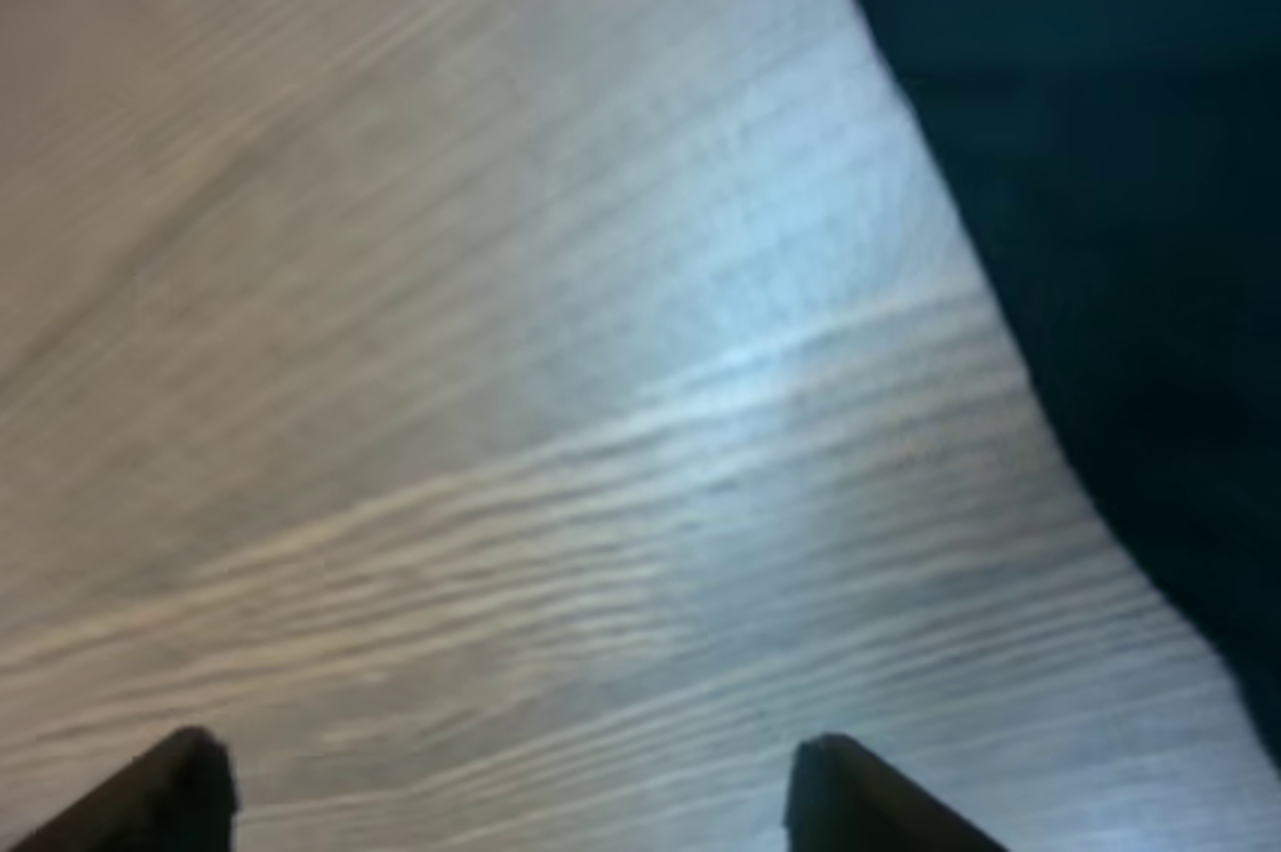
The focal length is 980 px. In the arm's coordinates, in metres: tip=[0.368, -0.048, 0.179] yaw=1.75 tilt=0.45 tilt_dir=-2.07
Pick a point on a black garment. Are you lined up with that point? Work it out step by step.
Black garment: pixel (1186, 55)
Where the gripper would land: (749, 465)
Gap right in the image: about 0.084 m
Gap up in the image: about 0.094 m
Image right, in the arm's axes = (cos(yaw), sin(yaw)) = (cos(1.75), sin(1.75)) = (-0.178, 0.984)
Image up, in the arm's axes = (-sin(yaw), cos(yaw)) = (-0.984, -0.178)
Move = gap right * image right + gap up * image up = 0.084 * (-0.178, 0.984) + 0.094 * (-0.984, -0.178) = (-0.107, 0.066) m
Target = tip + move = (0.368, -0.048) + (-0.107, 0.066) = (0.261, 0.018) m
Distance to move = sqrt((-0.107)^2 + 0.066^2) = 0.126 m
Lined up (within 0.02 m)? 0.126 >= 0.02, so no
